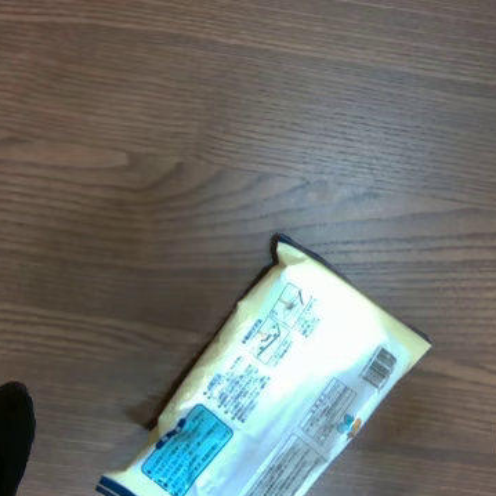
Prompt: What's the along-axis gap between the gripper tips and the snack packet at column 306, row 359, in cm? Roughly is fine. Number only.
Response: 18

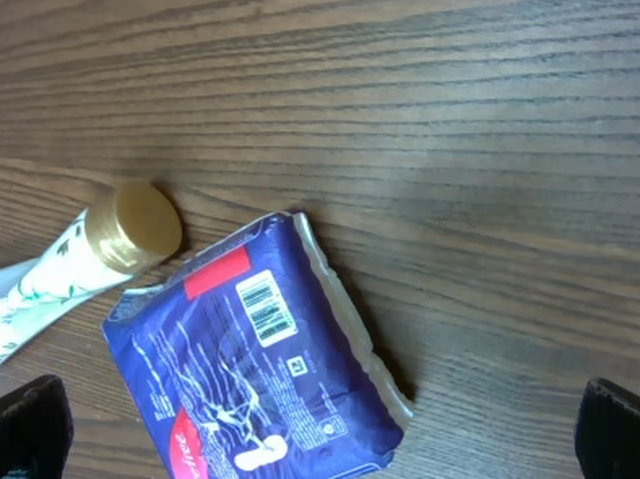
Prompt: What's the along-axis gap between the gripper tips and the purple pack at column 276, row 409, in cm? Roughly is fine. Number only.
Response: 12

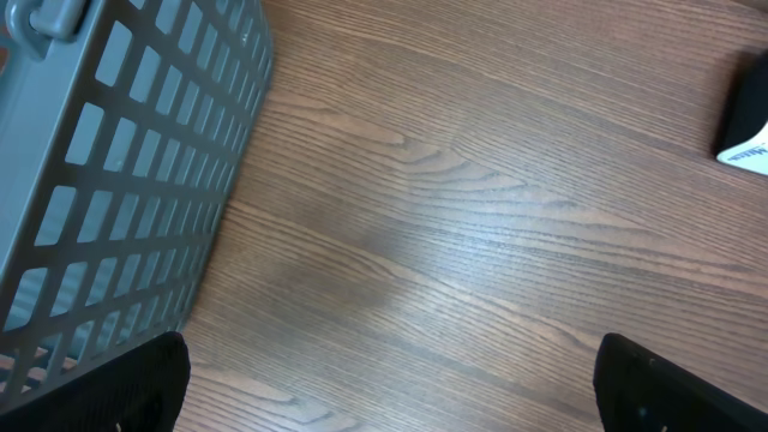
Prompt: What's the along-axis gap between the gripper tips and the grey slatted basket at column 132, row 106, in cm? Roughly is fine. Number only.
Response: 12

